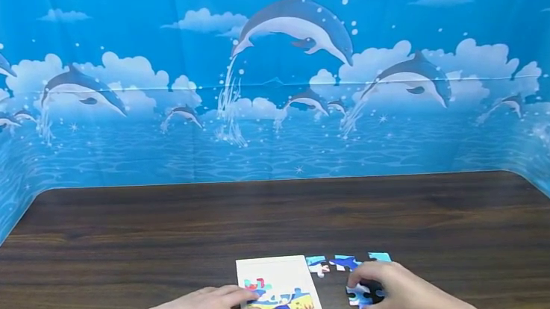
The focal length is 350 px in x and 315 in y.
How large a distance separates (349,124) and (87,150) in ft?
1.706

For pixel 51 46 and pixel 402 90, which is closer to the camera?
pixel 51 46

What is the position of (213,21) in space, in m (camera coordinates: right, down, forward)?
(-0.098, -0.237, 0.545)

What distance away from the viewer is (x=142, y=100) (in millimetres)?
616

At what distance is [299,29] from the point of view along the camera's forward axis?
0.570 metres

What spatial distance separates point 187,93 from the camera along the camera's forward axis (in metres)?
0.612

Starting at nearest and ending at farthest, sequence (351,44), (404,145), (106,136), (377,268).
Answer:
(377,268) → (351,44) → (106,136) → (404,145)

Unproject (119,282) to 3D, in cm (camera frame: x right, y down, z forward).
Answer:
(-24.1, 22.1, 52.8)

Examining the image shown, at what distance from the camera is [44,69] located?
0.558m

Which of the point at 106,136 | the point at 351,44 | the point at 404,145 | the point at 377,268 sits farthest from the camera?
the point at 404,145

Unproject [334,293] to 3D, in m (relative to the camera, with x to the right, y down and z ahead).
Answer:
(0.081, 0.219, 0.538)

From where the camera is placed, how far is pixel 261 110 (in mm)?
659

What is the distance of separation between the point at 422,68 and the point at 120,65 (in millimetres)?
515

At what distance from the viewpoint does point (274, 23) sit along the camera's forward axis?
563 millimetres

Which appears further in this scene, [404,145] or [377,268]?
[404,145]

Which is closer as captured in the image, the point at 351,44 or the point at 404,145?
the point at 351,44

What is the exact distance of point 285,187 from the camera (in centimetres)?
74.7

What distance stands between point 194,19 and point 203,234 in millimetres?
407

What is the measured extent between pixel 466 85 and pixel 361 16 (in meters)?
0.238

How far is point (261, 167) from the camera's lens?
29.17 inches

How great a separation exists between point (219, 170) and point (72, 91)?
33.3 cm

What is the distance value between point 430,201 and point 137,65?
593 millimetres

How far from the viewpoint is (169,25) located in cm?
53.6
